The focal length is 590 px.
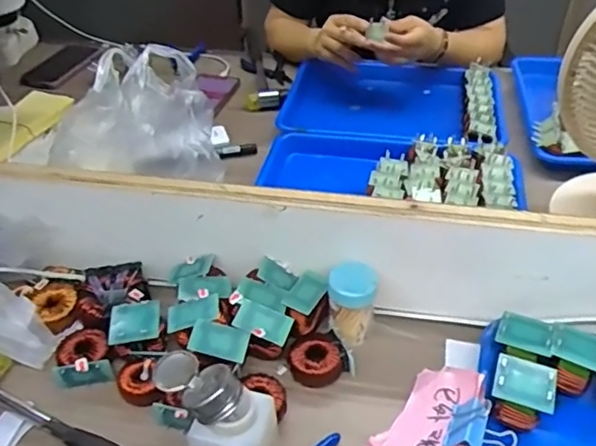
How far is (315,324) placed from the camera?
0.585 m

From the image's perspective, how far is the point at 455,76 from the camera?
1027 mm

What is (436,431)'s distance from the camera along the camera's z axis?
1.573 feet

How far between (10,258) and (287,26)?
728 mm

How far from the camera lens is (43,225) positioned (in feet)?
2.076

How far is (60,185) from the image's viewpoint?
0.613 meters

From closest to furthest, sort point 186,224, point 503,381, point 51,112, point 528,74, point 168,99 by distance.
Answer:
point 503,381 < point 186,224 < point 168,99 < point 51,112 < point 528,74

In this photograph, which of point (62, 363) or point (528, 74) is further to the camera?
point (528, 74)

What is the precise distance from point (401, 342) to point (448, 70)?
61.6cm

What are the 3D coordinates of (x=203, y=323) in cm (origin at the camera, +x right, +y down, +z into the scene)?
(-8.6, 9.1, 53.2)

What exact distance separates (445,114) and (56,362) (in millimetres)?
712

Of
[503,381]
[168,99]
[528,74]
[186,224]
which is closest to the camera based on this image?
[503,381]

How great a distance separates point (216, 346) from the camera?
515 millimetres

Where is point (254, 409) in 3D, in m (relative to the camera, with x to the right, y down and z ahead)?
(-0.031, 0.134, 0.419)

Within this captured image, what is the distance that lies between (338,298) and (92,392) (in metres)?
0.246

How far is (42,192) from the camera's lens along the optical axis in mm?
623

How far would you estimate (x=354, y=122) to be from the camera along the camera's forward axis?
0.928 meters

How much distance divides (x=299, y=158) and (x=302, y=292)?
0.322 meters

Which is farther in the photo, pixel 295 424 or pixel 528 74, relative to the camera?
pixel 528 74

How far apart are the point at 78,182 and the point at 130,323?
158mm

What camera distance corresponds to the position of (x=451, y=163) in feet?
2.456

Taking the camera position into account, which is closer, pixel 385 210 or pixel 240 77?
pixel 385 210

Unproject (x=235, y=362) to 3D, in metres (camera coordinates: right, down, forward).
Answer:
(-0.055, 0.123, 0.515)
